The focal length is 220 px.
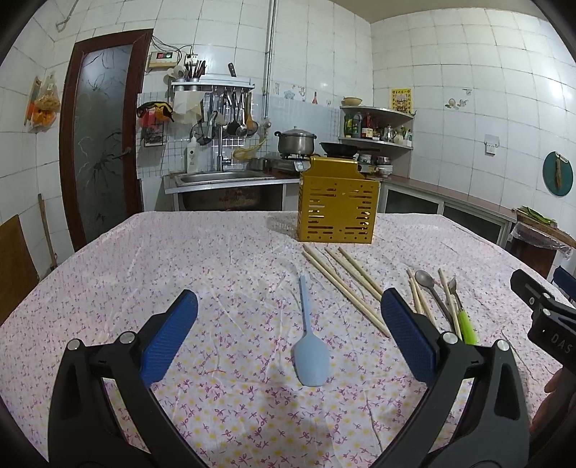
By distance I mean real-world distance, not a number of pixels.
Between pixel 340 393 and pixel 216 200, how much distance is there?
105.9cm

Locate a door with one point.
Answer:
(101,144)

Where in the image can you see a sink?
(220, 178)

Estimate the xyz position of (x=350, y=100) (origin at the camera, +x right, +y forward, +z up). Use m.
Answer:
(0.591, 1.790, 1.216)

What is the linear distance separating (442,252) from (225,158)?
4.619ft

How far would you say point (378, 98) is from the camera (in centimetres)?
200.8

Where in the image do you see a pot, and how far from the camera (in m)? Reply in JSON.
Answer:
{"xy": [296, 142], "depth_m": 1.346}

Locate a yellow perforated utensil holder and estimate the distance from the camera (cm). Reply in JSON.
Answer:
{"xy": [337, 207], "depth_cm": 41.1}

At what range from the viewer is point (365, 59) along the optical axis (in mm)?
1853

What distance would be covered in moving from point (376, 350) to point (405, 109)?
235.1 cm

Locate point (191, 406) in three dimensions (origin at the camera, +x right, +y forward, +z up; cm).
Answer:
(-7.4, 11.9, -13.7)

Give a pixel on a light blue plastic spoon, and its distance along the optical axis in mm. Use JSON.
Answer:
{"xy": [310, 355], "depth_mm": 179}

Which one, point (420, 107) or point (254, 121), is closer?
point (254, 121)

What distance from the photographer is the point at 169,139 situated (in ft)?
4.090

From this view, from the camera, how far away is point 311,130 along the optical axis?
1.809m

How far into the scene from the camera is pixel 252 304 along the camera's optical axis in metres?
0.254

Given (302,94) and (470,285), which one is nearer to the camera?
(470,285)

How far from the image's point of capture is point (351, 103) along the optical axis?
1805 millimetres

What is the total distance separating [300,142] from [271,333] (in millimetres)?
1322

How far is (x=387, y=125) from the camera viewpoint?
70.46 inches

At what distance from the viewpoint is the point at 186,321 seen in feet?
0.298

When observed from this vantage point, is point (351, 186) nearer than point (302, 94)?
Yes
